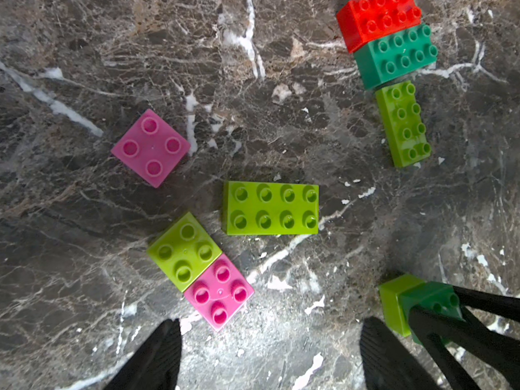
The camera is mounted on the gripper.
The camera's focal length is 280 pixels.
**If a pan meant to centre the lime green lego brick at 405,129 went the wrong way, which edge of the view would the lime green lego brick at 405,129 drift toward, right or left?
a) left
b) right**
b

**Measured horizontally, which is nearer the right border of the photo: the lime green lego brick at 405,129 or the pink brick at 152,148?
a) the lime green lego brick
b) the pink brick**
a

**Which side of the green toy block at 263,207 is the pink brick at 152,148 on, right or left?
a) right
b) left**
b

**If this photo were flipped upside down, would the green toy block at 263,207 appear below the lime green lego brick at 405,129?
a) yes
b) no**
b

